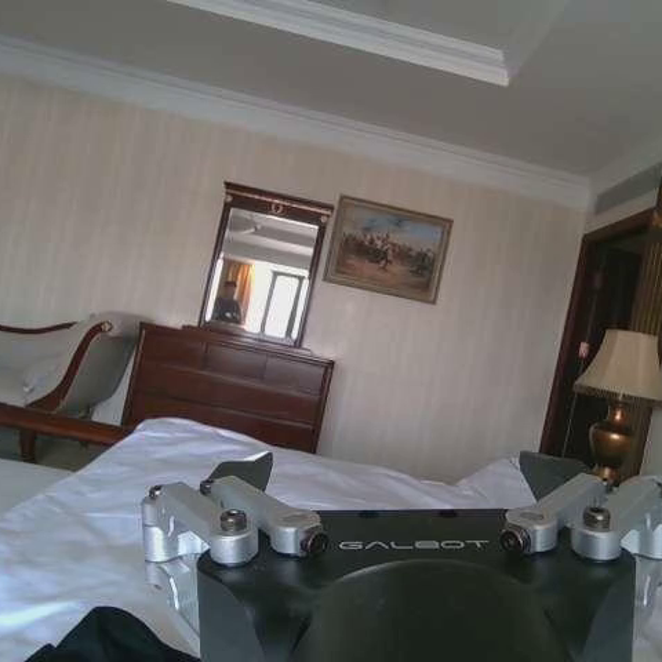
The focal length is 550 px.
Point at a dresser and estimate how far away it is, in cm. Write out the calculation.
Pixel: (257, 389)
Edges: (132, 372), (326, 400)
Size in the image = sqrt((326 - 132)^2 + (400 - 372)^2) = 196 px
True size: about 110.6 cm
Distance = focal length * true size / size in the image = 550 * 110.6 / 196 = 310.4 cm
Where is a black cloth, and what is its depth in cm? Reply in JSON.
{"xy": [109, 635], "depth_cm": 47.5}
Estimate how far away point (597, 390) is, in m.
2.441
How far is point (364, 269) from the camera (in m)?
3.619
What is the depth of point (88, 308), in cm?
347.2
